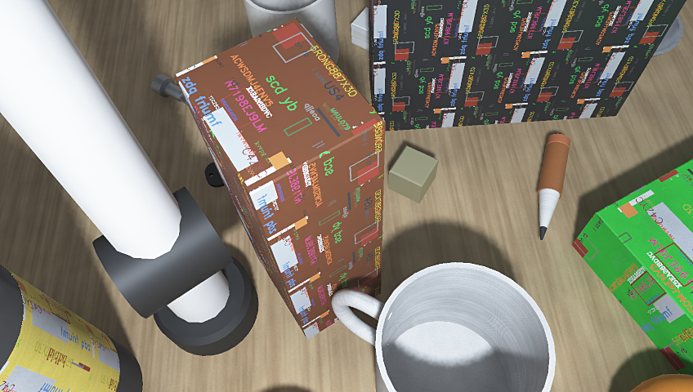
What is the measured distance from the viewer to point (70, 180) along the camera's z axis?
24.5cm

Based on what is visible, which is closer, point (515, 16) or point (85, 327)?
point (85, 327)

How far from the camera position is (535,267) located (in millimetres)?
412

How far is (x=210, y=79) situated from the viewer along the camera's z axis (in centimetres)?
24.2

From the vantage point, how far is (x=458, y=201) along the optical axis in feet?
1.45

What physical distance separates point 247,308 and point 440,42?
0.750ft

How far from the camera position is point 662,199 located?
37.5 cm

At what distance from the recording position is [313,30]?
0.46 metres

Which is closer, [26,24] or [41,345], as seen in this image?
[26,24]

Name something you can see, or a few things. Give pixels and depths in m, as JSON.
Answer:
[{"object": "block", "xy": [413, 174], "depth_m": 0.423}, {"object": "box", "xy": [296, 165], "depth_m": 0.217}, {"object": "mug", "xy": [454, 332], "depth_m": 0.386}, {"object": "marker", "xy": [552, 177], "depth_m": 0.429}]

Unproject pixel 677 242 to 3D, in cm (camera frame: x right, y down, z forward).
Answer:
(21.5, 3.1, 35.9)

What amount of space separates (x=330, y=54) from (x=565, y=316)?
293mm

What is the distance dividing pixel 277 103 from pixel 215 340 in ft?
0.64

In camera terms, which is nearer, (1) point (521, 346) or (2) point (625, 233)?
(1) point (521, 346)

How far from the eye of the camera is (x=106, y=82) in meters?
0.52

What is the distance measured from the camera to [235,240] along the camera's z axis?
1.424 feet

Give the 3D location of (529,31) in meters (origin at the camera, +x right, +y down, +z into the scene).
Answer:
(0.128, -0.115, 0.386)

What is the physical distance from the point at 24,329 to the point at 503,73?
0.35 metres
